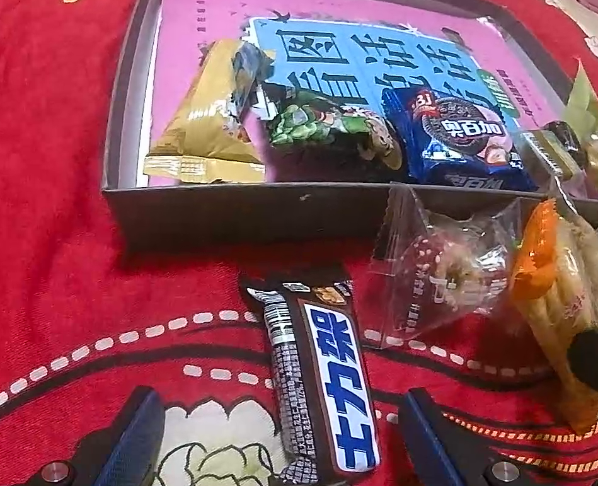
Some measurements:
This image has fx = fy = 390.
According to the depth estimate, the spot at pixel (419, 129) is 161 millimeters from the camera.
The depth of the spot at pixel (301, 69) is 202 millimeters.
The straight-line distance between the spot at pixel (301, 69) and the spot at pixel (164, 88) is 75 millimeters.
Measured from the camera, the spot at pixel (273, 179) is 134 millimeters away.
